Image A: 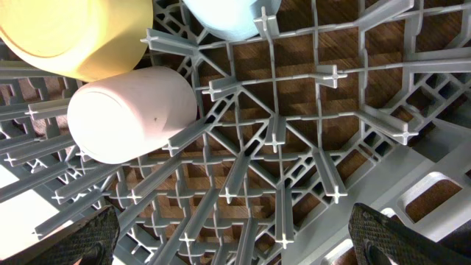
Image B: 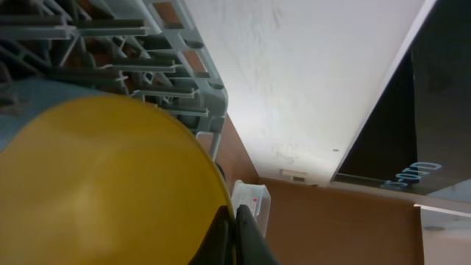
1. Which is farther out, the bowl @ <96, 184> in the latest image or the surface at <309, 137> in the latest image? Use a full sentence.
Of the two, the bowl @ <96, 184> in the latest image and the surface at <309, 137> in the latest image, the farther is the surface at <309, 137> in the latest image.
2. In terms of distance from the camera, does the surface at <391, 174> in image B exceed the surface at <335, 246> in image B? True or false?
False.
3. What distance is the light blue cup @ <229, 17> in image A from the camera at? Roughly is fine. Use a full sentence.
The z-distance from the camera to the light blue cup @ <229, 17> in image A is 16 centimetres.
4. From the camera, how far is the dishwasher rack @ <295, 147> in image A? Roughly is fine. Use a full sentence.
The dishwasher rack @ <295, 147> in image A appears at a camera distance of 24 centimetres.
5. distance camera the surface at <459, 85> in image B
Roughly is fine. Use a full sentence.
The surface at <459, 85> in image B lies at roughly 47 centimetres from the camera.
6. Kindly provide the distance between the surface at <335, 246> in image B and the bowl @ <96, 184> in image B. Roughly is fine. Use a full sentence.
A straight line from the surface at <335, 246> in image B to the bowl @ <96, 184> in image B would be 128 centimetres long.
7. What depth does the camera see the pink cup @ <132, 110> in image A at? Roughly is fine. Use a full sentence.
Measured from the camera, the pink cup @ <132, 110> in image A is 15 centimetres away.
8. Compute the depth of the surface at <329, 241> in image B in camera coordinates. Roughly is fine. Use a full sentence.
Seen from the camera, the surface at <329, 241> in image B lies at a depth of 117 centimetres.
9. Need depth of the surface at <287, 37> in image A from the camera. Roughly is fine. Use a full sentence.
The surface at <287, 37> in image A has a depth from the camera of 22 centimetres.
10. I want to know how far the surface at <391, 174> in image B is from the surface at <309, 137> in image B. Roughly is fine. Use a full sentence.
Going straight from the surface at <391, 174> in image B to the surface at <309, 137> in image B covers 52 centimetres.
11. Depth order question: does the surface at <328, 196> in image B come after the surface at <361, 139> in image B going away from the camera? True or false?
True.
